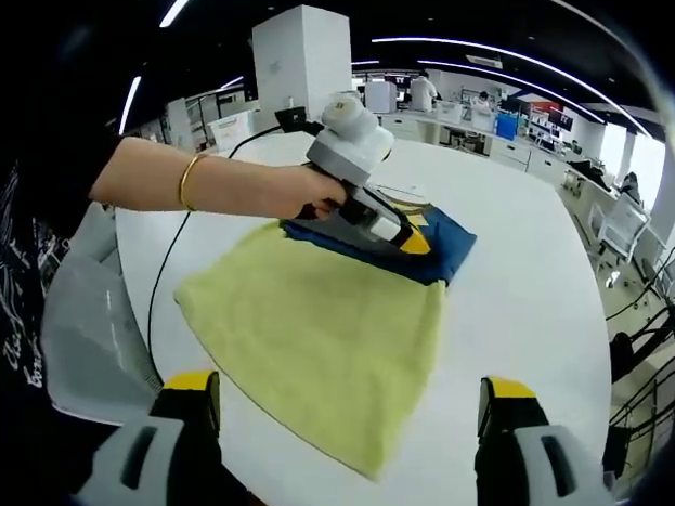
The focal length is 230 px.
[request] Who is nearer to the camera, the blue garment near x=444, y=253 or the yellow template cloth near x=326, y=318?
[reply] The yellow template cloth is the nearer one.
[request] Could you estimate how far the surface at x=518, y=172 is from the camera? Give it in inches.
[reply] Somewhere near 26.4 inches.
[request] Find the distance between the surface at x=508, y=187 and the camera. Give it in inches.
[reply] The depth is 21.1 inches.
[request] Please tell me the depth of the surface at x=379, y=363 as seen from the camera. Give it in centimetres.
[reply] 20.3 centimetres or so.
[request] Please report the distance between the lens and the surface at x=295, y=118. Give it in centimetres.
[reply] Depth: 238.7 centimetres.
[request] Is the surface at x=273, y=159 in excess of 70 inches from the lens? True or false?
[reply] False.
